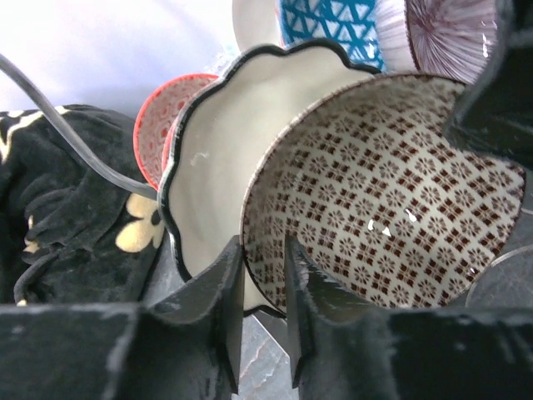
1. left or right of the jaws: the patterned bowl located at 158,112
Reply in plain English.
Left, judging by the image.
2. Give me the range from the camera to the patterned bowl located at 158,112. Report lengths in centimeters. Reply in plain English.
Maybe 26.7 centimetres.
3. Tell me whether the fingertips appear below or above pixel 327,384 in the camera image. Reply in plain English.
In the camera image, the fingertips are above pixel 327,384.
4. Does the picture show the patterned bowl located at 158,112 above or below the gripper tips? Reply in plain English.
In the picture, the patterned bowl located at 158,112 is above the gripper tips.
